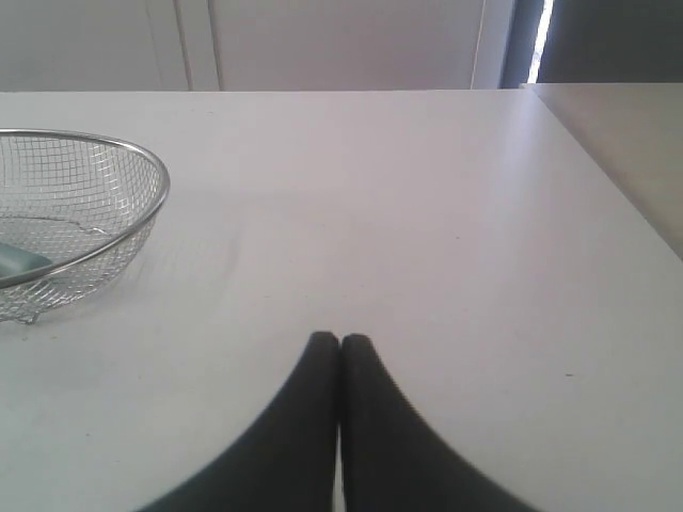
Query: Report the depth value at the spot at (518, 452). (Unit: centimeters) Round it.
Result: It's 27cm away.
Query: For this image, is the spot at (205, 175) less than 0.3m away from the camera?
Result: No
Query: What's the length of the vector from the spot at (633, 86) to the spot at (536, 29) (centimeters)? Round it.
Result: approx 28cm
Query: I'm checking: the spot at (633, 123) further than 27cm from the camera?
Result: Yes
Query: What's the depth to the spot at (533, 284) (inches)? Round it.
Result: 15in.
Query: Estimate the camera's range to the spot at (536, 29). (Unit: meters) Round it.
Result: Depth: 0.94m.
